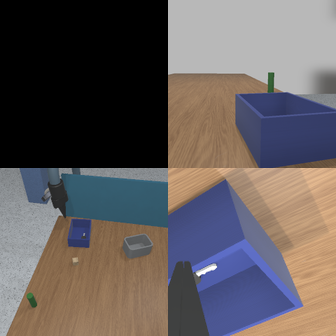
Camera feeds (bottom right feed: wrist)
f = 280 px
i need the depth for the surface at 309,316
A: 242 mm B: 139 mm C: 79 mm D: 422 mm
D
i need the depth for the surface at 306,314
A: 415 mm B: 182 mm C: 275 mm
A
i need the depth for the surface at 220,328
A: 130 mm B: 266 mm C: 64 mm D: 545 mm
B
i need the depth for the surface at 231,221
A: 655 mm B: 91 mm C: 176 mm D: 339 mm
C
